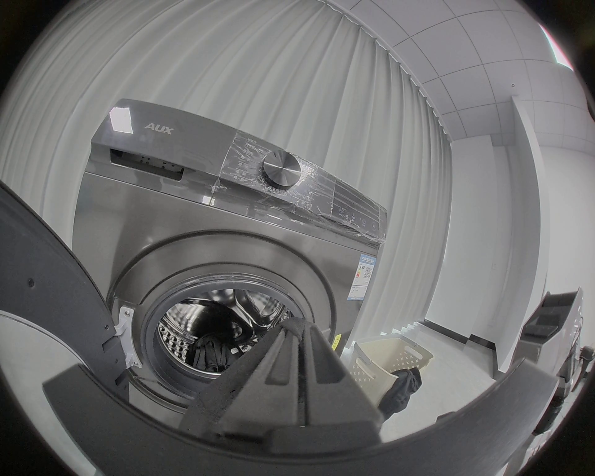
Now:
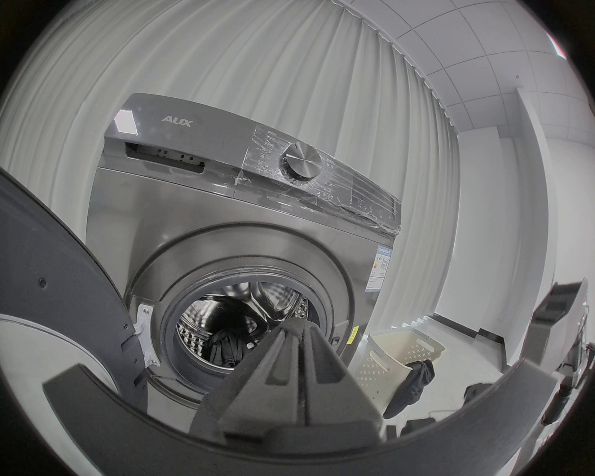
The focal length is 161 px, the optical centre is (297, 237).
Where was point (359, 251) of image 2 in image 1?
[340, 260]
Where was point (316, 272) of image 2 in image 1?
[295, 280]
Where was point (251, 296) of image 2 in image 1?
[236, 301]
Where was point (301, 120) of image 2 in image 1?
[292, 126]
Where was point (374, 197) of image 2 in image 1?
[357, 205]
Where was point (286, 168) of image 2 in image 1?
[263, 176]
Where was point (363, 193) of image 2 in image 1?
[346, 201]
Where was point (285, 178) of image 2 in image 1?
[262, 186]
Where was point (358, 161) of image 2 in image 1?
[348, 168]
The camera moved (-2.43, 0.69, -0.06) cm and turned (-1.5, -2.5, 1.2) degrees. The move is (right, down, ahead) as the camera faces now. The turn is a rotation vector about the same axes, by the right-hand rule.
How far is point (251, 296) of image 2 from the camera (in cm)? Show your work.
Same point in image 1: (236, 301)
Lens distortion: small
Without the rotation = (236, 301) rotated by (1.5, 2.5, -1.2) degrees = (246, 296)
Shift in x = 246 - 251 = -5 px, too small to triangulate
Depth: about 53.3 cm
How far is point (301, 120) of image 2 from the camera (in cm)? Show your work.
Same point in image 1: (292, 126)
Lens distortion: too large to triangulate
Depth: about 66.2 cm
